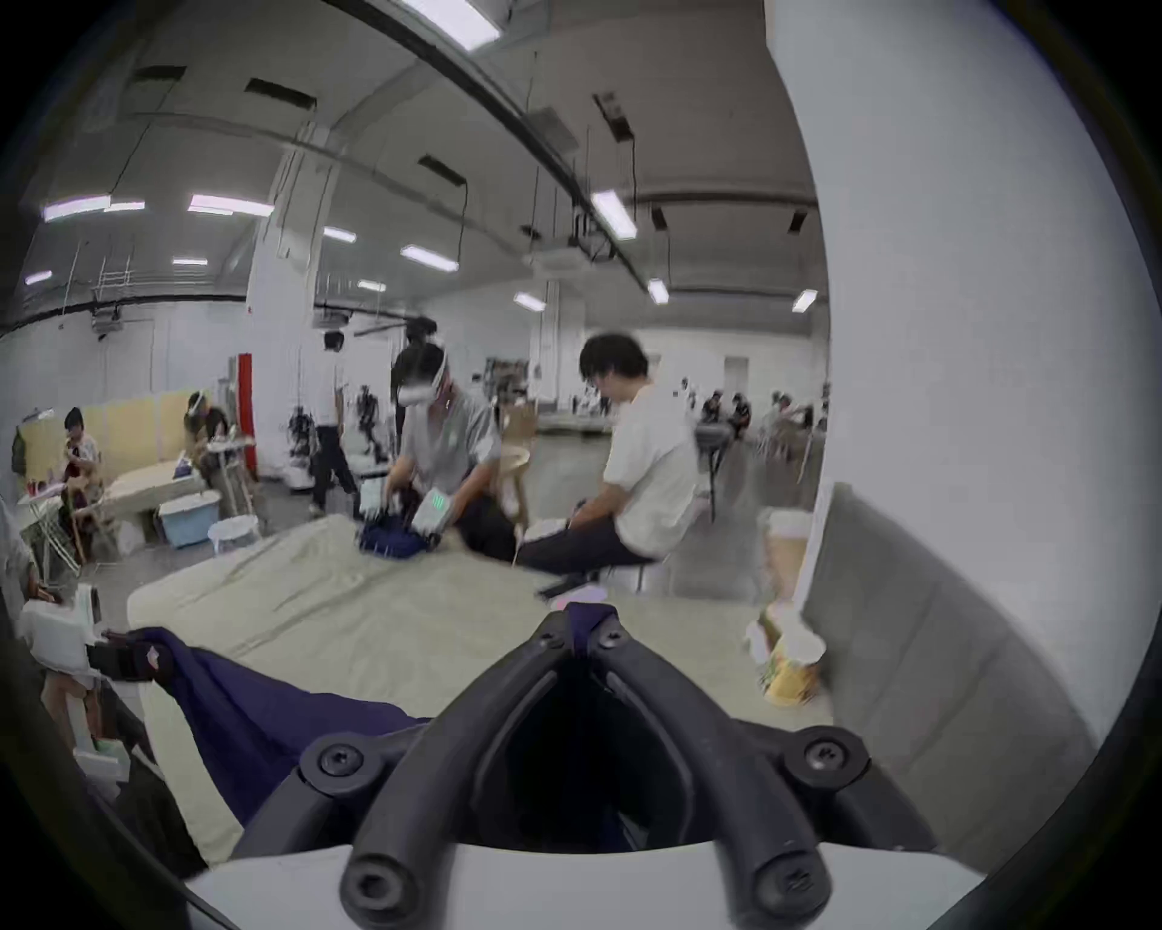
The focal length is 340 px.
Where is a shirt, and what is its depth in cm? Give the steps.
Pixel: (651, 463)
Opposite edges: (642, 555), (659, 389)
Span in the image = sqrt((659 - 642)**2 + (555 - 389)**2) = 167 px
Physical span ~ 54.7 cm
Depth = focal length * physical span / span in the image = 340 * 54.7 / 167 = 111.4 cm
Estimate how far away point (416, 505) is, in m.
1.444
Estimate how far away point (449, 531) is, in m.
1.308
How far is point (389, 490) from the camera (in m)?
1.279
